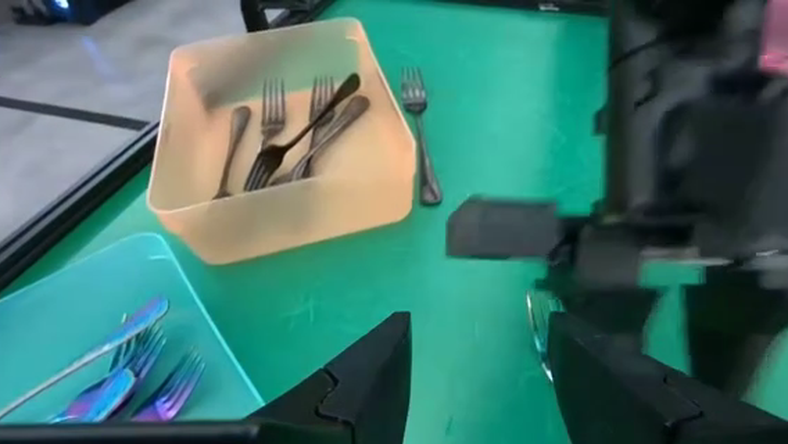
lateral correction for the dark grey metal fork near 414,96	4 cm to the left
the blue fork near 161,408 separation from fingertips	24 cm
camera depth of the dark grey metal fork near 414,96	48 cm
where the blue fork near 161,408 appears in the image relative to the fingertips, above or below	below
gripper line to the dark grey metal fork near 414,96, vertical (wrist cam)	5 cm up
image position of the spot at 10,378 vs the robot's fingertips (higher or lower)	lower
